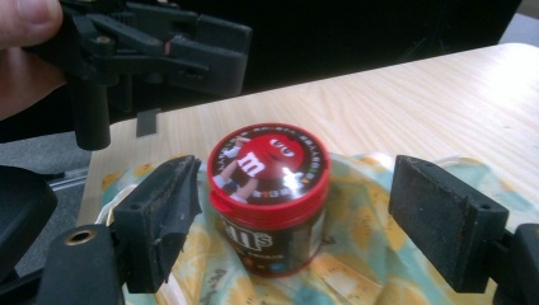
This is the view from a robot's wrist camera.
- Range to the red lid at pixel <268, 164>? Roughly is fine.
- 14cm.
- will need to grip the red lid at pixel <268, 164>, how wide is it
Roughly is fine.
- 6cm.
